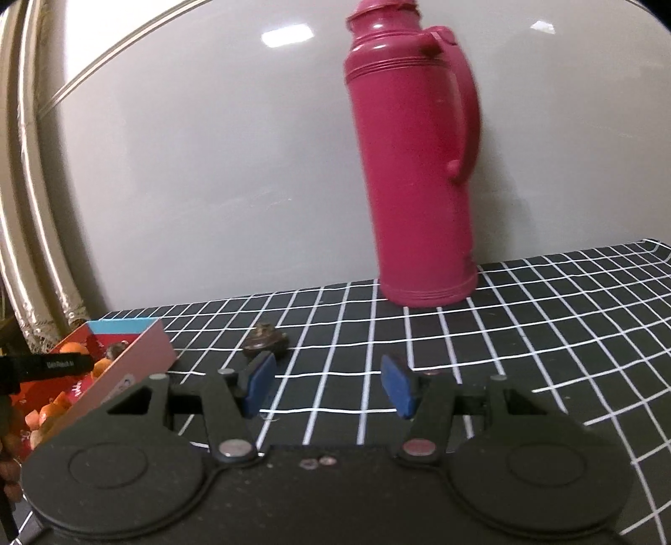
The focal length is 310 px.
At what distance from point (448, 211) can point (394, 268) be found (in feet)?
0.300

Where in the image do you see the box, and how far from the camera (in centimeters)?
[139,356], 27.4 centimeters

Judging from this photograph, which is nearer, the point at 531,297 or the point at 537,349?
the point at 537,349

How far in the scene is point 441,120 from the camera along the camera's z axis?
0.268 meters

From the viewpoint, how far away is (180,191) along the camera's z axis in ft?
1.548

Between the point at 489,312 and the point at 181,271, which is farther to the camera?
the point at 181,271

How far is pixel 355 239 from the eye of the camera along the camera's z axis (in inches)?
17.96

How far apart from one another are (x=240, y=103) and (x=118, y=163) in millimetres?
284

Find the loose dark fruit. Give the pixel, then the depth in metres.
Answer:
(265,336), 0.306 metres

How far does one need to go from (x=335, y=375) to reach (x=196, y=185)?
15.13 inches

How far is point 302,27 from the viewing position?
13.50 inches

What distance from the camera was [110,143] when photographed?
0.453 meters

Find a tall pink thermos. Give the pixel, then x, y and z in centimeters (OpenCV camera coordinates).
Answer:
[415, 167], at (8.7, -11.7, 29.0)

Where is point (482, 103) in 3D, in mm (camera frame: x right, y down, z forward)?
(218, -258, 350)

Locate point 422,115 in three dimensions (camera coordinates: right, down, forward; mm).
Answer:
(92, -167, 267)

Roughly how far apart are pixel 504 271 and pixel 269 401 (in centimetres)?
34.5

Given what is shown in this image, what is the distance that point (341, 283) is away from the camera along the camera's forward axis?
46.0 centimetres

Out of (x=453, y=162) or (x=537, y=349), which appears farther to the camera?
(x=453, y=162)

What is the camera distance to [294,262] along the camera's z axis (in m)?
0.486

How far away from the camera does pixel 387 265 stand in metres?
0.366

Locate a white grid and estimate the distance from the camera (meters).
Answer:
(524, 336), 0.255 meters
